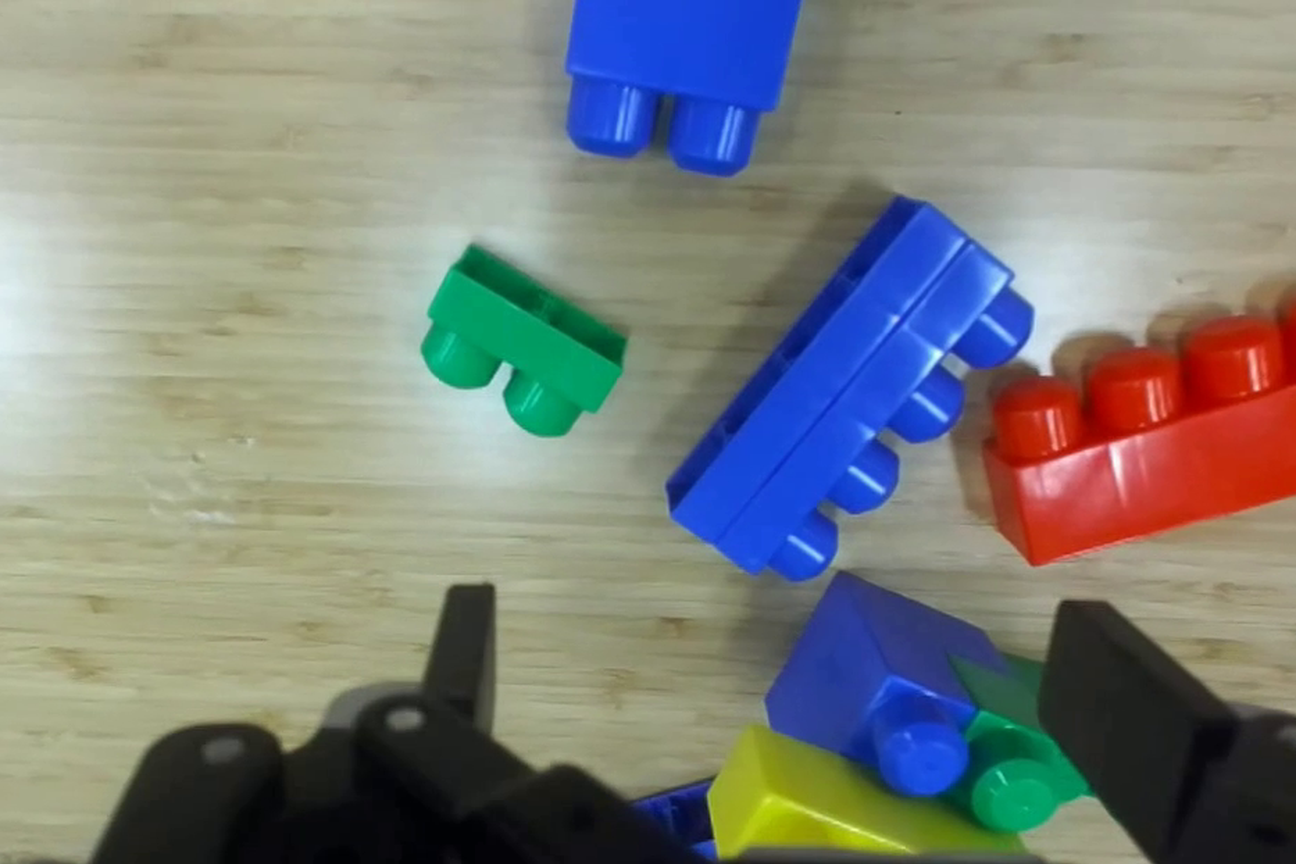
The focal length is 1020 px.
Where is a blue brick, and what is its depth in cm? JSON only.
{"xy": [689, 50], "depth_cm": 29.1}
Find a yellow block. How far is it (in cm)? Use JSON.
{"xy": [795, 796], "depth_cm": 28.7}
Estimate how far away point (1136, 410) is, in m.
0.327
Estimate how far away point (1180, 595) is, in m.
0.385
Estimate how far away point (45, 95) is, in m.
0.327
